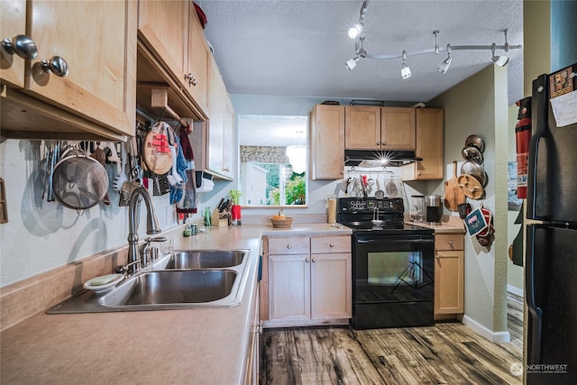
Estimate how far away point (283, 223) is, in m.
2.564
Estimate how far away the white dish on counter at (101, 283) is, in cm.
84.3
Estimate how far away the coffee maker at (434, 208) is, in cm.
280.3
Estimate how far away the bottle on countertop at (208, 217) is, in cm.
263.9
